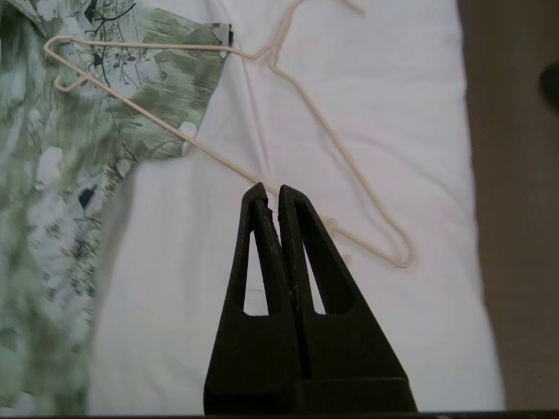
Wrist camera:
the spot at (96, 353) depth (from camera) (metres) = 0.288
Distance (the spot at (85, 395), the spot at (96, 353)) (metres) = 0.032
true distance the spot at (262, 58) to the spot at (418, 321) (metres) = 0.267
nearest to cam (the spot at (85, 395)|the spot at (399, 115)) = spot at (85, 395)
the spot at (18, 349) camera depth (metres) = 0.287
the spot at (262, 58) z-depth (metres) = 0.364
